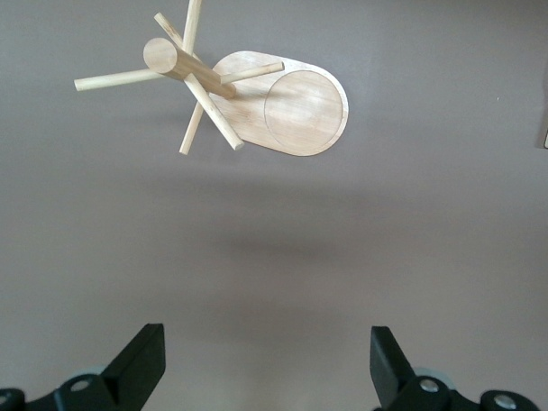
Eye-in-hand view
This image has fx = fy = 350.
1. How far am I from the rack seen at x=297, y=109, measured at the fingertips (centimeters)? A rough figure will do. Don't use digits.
forty-one centimetres
